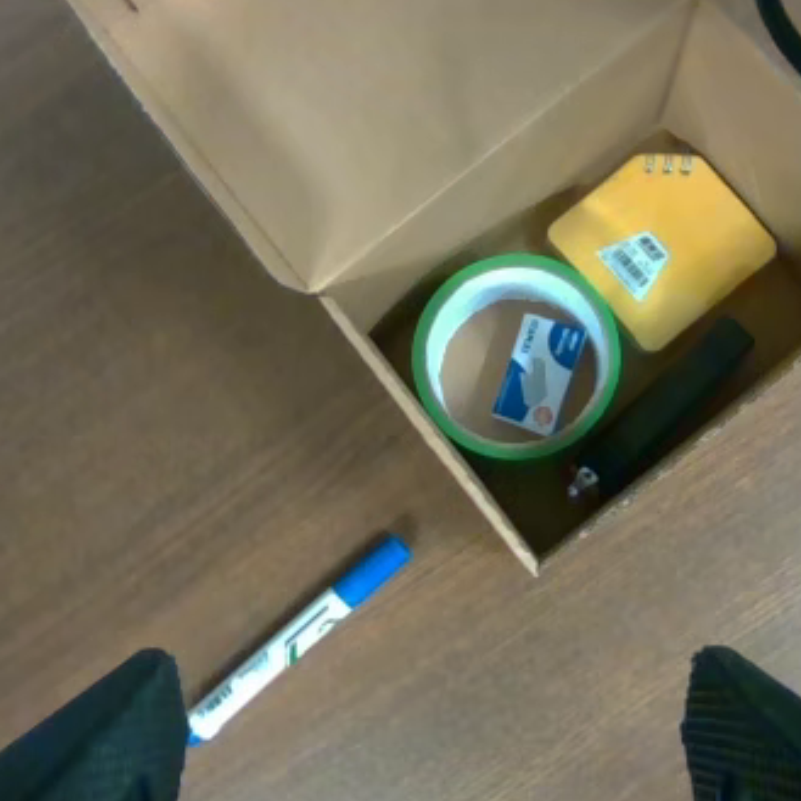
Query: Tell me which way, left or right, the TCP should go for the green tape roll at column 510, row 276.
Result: Right.
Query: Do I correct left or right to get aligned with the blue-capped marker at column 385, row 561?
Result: Left.
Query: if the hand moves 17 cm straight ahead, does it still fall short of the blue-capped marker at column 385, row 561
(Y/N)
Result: Y.
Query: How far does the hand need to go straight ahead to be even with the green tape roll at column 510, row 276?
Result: Around 0.273 m.
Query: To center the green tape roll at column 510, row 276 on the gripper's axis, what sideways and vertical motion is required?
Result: Right by 0.029 m, down by 0.031 m.
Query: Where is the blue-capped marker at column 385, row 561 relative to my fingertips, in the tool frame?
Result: Left by 0.027 m, down by 0.157 m, forward by 0.233 m.
